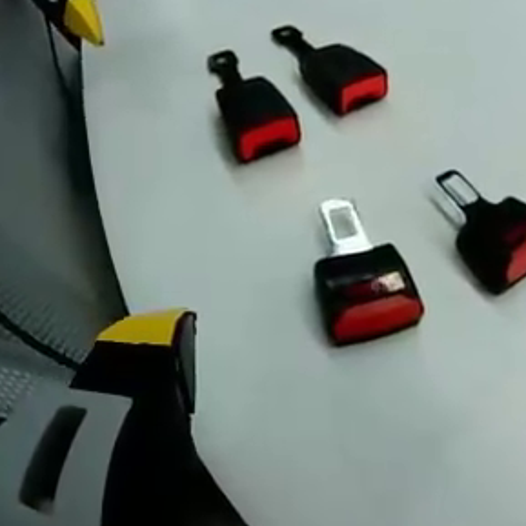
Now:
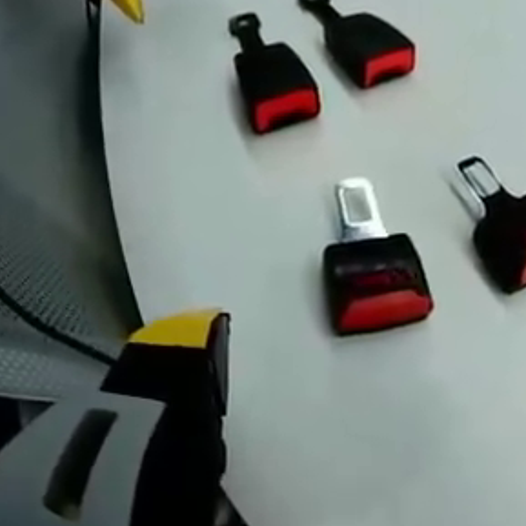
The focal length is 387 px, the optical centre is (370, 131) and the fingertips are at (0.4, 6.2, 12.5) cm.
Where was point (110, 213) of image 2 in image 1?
[103, 245]
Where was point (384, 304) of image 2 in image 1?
[377, 313]
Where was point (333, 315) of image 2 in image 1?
[328, 327]
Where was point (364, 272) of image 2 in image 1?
[354, 283]
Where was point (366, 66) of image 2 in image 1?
[342, 93]
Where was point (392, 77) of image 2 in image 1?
[367, 102]
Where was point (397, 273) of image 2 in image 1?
[386, 282]
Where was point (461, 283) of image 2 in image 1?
[449, 287]
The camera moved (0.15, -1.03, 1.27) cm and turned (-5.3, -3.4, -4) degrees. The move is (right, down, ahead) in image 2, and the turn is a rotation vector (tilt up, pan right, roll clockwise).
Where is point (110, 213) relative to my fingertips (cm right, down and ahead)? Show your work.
In image 1: (103, 245)
Lens distortion: too large to triangulate
Estimated depth ≈ 22.9 cm
Right of the camera ≈ -18.8 cm
Down from the camera ≈ 5.9 cm
From the fingertips = (right, down, depth) - fingertips = (-18.8, 5.9, 22.9) - (0.4, 6.2, 12.5) = (-19.2, -0.3, 10.4) cm
Would closing now pinch that exact spot? no
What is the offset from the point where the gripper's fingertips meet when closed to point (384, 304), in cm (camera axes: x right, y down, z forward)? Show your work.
In image 1: (377, 313)
Lens distortion: large, but it mostly cancels out here
Corrected for the turn = (377, 313) rotated by (5.3, 3.4, 4) degrees = (388, 272)
Shift in y = 272 - 304 = -32 px
Pixels from centre = 272 - 131 = 141 px
Depth = (focal length * move down - pixels from centre * move ahead) / shift = (387 * (-1.03) - 141 * 1.27) / (-32) = (-398.61 - 179.07) / (-32) = -577.68 / (-32) = 18.1 cm
Right of the camera ≈ 0.7 cm
Down from the camera ≈ 8.7 cm
From the fingertips = (right, down, depth) - fingertips = (0.7, 8.7, 18.1) - (0.4, 6.2, 12.5) = (0.3, 2.5, 5.6) cm
Would closing now pinch that exact spot? no
